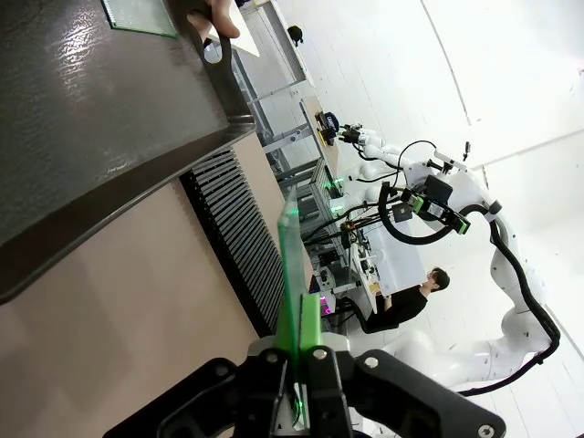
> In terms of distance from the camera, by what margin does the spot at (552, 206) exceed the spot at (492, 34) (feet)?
2.2 feet more distance.
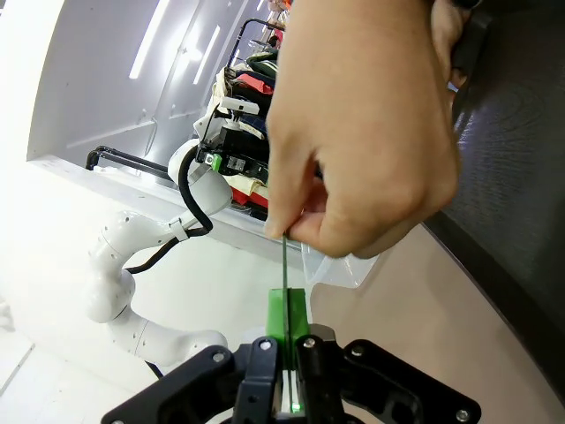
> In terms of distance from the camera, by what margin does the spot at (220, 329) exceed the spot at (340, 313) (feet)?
4.5 feet more distance.
